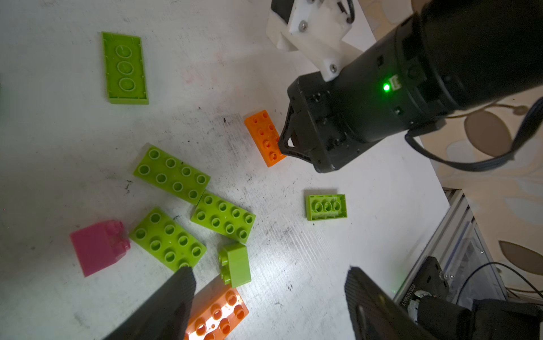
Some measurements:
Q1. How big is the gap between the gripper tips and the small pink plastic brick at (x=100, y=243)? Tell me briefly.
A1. About 0.133 m from the small pink plastic brick at (x=100, y=243).

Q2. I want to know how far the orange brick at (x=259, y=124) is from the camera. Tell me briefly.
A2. The depth is 0.233 m.

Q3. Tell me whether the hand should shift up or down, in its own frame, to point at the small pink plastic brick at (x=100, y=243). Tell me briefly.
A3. You'd move down.

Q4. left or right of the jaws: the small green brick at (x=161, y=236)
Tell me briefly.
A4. The small green brick at (x=161, y=236)? left.

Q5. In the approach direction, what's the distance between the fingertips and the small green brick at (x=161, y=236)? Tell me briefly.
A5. 0.066 m in the pointing direction.

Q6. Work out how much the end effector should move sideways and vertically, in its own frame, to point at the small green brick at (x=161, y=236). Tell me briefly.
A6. Shift 0.100 m to the left and 0.041 m down.

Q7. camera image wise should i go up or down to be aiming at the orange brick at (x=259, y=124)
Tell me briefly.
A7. I'd say up.

